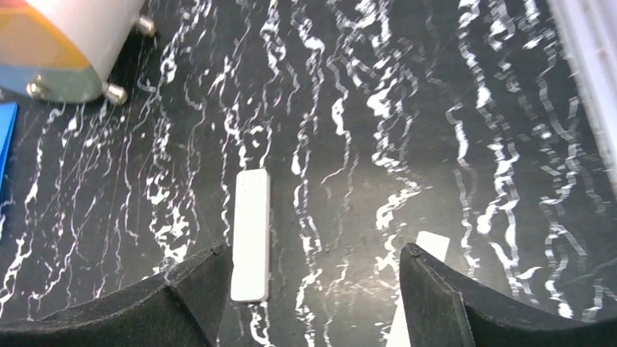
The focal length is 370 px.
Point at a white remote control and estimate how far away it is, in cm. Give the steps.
Pixel: (250, 247)
Opposite edges: (249, 301), (254, 170)
Size in the image = √((254 - 249)² + (301 - 170)²) = 131 px
Physical size ≈ 15.0 cm
Depth = focal length · physical size / size in the image = 370 · 15.0 / 131 = 42.4 cm
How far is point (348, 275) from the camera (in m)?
0.397
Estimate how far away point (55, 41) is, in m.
0.393
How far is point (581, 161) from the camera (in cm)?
40.1
